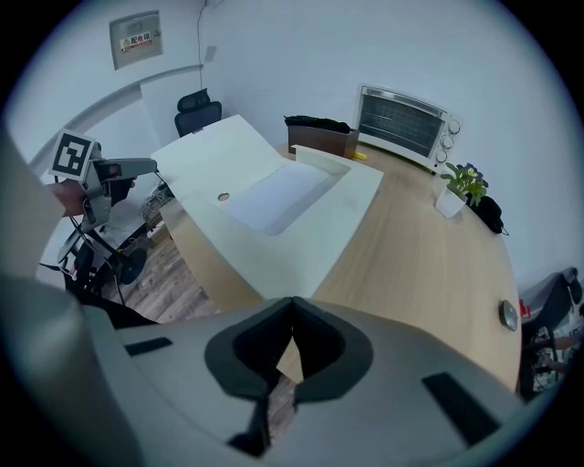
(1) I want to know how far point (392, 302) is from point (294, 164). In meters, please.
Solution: 0.376 meters.
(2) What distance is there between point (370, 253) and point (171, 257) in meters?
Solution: 1.573 meters.
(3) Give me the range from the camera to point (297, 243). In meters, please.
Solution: 0.141 meters.
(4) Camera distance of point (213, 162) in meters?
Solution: 0.314 meters.
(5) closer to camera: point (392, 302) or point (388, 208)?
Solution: Point (392, 302).
